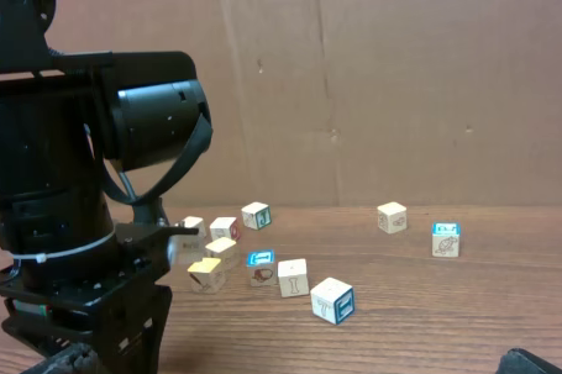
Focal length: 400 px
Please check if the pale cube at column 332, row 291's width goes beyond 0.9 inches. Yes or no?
yes
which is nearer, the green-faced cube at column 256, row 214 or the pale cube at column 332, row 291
pale cube
